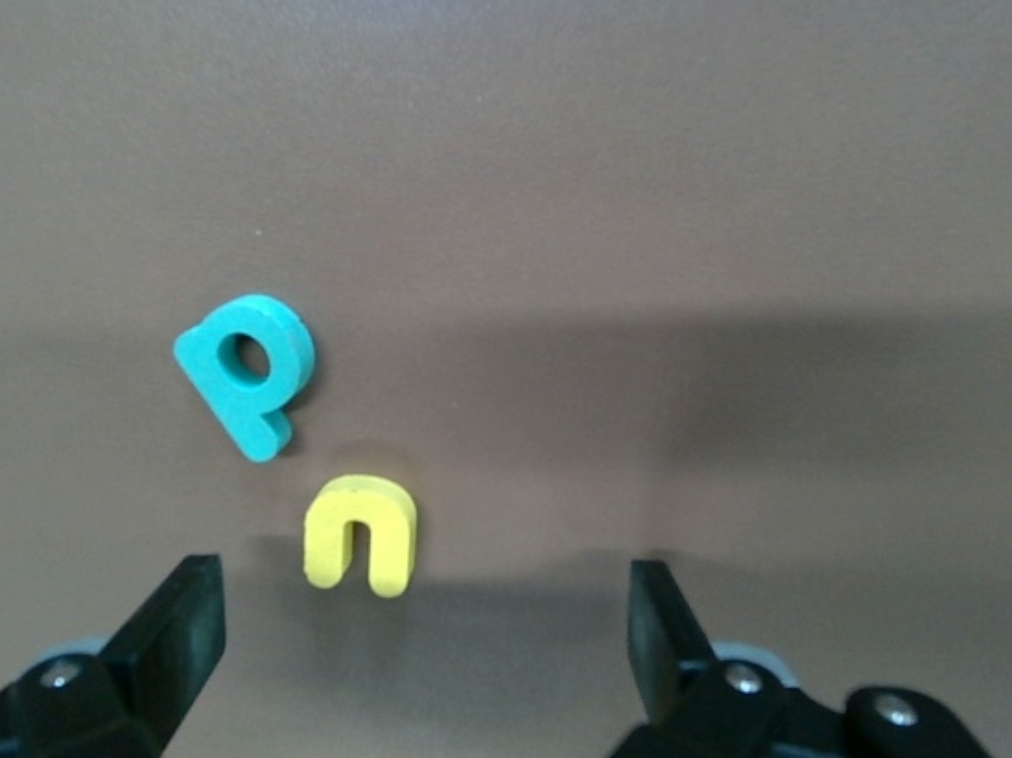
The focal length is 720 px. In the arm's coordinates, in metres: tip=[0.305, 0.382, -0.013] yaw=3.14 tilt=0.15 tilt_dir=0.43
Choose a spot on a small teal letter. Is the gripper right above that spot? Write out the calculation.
Small teal letter: pixel (244, 399)
Where the gripper would land: (433, 578)
Error right in the image ≈ -0.036 m
Error up in the image ≈ 0.047 m
Image right, in the arm's axes = (cos(yaw), sin(yaw)) = (cos(3.14), sin(3.14)) = (-1.000, 0.002)
Image up, in the arm's axes = (-sin(yaw), cos(yaw)) = (-0.002, -1.000)
Move = error right · image right + error up · image up = -0.036 · (-1.000, 0.002) + 0.047 · (-0.002, -1.000) = (0.036, -0.047) m
New position = tip + move = (0.305, 0.382) + (0.036, -0.047) = (0.341, 0.335) m
Distance to move = √(0.036² + (-0.047)²) = 0.059 m
Lined up (within 0.02 m)? 0.059 ≥ 0.02, so no
